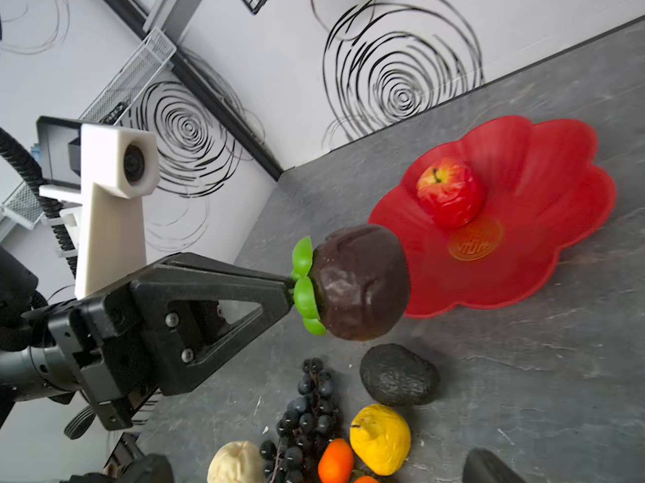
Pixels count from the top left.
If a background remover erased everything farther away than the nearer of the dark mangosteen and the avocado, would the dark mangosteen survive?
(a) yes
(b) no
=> a
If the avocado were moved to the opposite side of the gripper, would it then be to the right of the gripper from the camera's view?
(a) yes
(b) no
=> b
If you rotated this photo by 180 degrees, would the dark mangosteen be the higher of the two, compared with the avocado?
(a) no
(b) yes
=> a
